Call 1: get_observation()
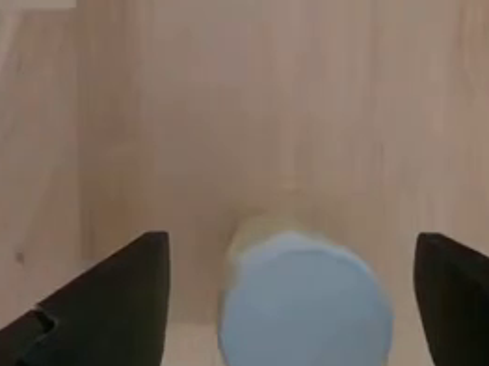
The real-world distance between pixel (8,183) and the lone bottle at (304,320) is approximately 92 millimetres.
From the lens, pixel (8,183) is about 149 millimetres away.
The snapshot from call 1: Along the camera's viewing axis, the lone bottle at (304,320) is 89 millimetres out.
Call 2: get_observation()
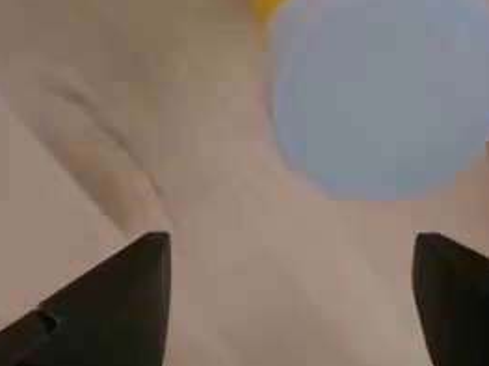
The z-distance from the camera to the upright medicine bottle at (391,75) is 60 millimetres.
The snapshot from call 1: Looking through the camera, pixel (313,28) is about 152 millimetres away.
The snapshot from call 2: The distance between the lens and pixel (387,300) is 164 millimetres.
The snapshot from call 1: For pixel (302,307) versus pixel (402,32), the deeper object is pixel (402,32).
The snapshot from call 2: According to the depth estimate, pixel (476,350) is 85 millimetres from the camera.
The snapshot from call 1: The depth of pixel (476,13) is 155 millimetres.
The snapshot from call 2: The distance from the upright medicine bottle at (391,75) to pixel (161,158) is 83 millimetres.
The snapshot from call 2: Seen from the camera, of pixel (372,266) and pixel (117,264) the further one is pixel (372,266).
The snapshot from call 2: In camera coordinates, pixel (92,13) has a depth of 117 millimetres.
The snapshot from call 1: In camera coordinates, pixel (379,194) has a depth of 156 millimetres.
